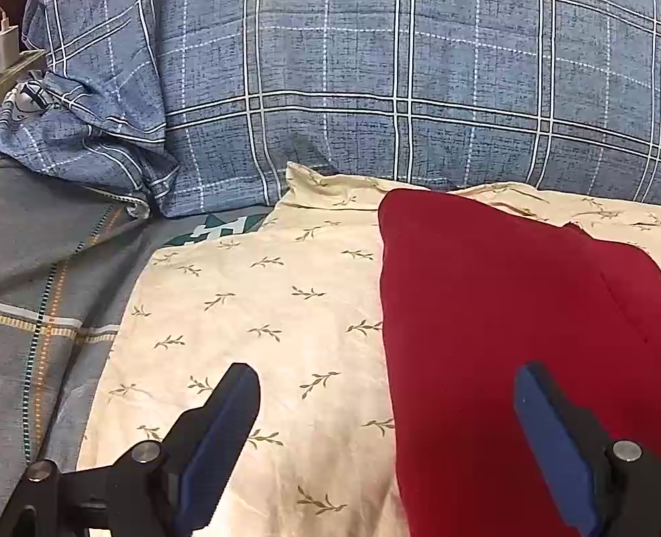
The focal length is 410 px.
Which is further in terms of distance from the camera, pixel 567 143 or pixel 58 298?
pixel 567 143

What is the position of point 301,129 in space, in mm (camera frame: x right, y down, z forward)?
(-30, -131, 373)

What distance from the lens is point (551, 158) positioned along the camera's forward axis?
374 mm

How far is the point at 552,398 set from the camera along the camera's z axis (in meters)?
0.09

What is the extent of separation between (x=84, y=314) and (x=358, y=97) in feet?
1.02

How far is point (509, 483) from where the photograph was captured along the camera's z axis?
0.438 feet

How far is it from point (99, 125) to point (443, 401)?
0.38 m

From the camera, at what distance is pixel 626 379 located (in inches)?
5.96

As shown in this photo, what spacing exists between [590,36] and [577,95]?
7.2 cm

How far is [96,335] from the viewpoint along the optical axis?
0.29m

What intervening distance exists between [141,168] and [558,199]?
442mm

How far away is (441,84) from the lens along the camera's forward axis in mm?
356

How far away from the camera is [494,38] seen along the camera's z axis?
1.116ft

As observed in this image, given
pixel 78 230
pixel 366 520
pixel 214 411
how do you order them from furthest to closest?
pixel 78 230 > pixel 366 520 > pixel 214 411

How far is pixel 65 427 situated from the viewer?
225 millimetres

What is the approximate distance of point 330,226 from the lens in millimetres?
351

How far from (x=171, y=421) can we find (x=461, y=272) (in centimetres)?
18.7

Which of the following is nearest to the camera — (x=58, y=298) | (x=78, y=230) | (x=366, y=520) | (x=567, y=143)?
(x=366, y=520)

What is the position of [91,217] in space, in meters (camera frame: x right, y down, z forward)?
(-0.228, -0.046, 0.339)

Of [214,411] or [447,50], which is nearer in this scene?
[214,411]

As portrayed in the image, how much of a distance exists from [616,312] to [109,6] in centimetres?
54.1

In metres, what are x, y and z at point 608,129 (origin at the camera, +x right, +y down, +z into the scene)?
(0.298, -0.153, 0.352)
